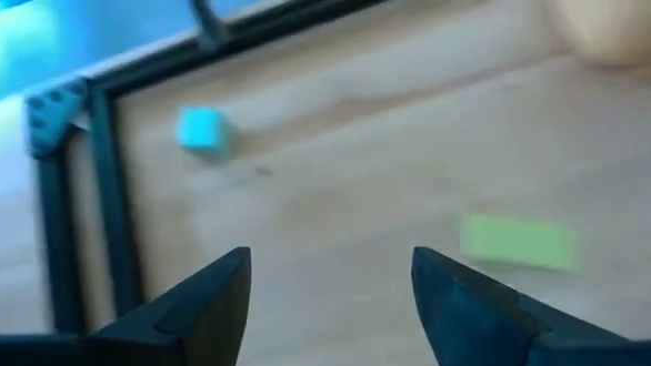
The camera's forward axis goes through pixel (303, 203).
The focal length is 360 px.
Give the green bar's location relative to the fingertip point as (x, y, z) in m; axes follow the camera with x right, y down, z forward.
[0.146, 0.009, 0.149]
